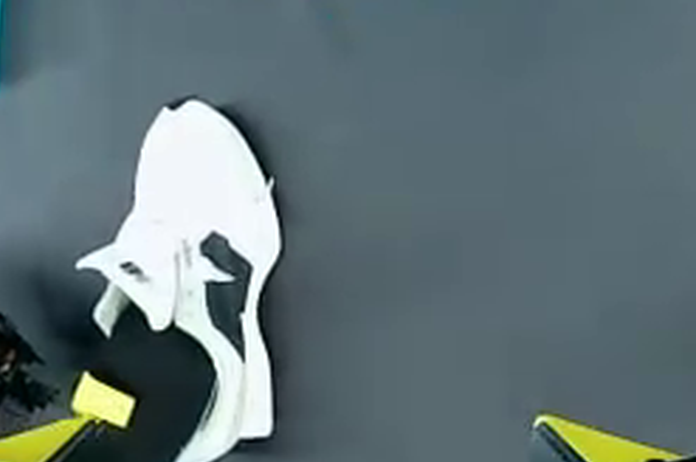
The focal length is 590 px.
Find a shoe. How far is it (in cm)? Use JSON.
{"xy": [193, 257], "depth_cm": 42.1}
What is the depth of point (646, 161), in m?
0.395
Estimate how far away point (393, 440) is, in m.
0.439
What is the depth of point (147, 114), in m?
0.533
